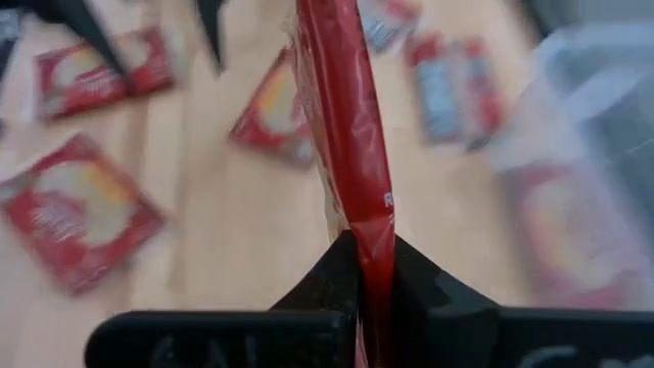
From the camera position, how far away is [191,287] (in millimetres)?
316

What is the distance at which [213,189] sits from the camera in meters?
0.359

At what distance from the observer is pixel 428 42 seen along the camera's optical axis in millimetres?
433

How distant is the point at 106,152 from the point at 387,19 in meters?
0.399

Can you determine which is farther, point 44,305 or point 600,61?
point 600,61

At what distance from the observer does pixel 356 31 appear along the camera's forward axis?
0.284 ft

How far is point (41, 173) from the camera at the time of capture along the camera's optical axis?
0.350 meters

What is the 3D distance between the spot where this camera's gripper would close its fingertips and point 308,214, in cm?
24.3

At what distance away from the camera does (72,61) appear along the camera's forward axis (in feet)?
1.354

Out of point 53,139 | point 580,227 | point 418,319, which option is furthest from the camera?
point 53,139

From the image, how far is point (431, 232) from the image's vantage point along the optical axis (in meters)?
0.345

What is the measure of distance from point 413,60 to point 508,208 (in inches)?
8.72

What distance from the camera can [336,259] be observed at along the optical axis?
0.081 m

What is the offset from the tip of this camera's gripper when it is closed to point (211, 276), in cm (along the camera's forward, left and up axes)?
(21.1, 12.5, -6.9)

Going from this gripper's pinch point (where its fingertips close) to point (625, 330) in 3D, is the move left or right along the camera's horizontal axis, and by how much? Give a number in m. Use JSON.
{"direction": "right", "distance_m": 0.021}

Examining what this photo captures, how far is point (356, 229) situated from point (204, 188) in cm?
30.7

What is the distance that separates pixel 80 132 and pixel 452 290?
458 millimetres

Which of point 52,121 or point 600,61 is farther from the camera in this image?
point 600,61

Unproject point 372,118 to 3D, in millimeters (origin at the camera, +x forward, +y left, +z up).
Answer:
(86, -11, 18)

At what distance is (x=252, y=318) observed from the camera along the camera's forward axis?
0.035 metres

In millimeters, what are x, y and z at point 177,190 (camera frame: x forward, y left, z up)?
(357, 164, -5)

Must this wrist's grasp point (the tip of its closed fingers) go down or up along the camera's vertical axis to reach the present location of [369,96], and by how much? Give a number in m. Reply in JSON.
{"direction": "up", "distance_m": 0.042}

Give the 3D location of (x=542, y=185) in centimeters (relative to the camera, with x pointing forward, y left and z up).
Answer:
(35.9, -23.3, 0.0)

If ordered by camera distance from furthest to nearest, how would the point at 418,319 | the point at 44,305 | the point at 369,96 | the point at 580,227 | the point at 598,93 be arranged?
1. the point at 598,93
2. the point at 580,227
3. the point at 44,305
4. the point at 369,96
5. the point at 418,319

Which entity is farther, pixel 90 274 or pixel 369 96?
pixel 90 274

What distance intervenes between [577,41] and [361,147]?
0.530 metres

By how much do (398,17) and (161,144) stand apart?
356 mm
